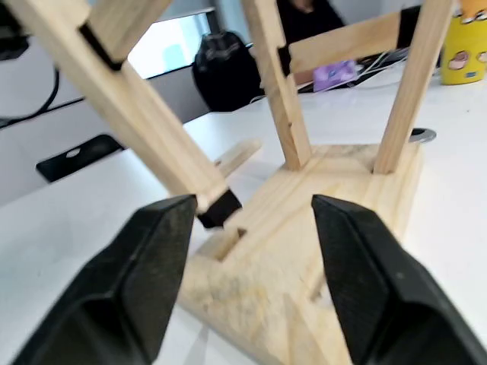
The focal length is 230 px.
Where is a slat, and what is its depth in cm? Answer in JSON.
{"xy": [435, 18], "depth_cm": 15.1}
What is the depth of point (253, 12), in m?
0.213
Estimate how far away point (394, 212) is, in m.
0.175
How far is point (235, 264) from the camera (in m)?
0.169
